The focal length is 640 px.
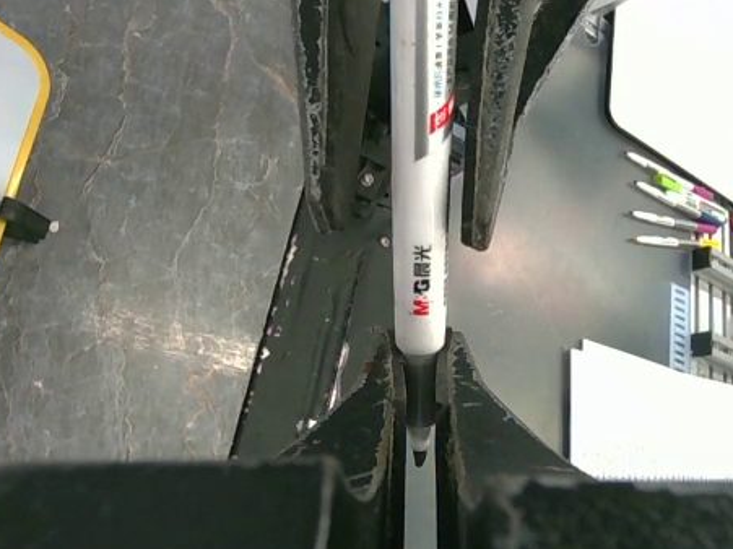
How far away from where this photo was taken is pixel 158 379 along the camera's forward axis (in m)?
0.436

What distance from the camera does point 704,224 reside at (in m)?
0.792

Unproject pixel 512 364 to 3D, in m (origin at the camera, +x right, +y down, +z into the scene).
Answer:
(0.137, 0.084, 0.587)

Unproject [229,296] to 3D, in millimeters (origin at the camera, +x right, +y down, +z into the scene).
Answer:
(-97, 15, 472)

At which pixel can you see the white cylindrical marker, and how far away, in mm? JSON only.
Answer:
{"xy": [423, 111], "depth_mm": 100}

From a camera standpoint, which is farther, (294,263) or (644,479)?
(294,263)

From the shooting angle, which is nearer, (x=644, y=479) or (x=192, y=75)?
(x=644, y=479)

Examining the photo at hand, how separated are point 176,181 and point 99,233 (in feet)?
0.213

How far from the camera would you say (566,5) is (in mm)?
143

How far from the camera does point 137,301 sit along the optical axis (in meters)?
0.440

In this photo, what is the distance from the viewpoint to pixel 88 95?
45.4cm

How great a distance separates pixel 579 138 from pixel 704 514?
0.738 meters

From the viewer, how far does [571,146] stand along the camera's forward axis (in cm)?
70.2

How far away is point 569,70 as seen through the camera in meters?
0.731

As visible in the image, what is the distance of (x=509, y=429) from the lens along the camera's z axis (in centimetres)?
8.6

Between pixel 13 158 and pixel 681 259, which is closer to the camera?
pixel 13 158

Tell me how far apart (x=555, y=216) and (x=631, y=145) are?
19.1 centimetres

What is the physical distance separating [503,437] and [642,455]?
0.640 m
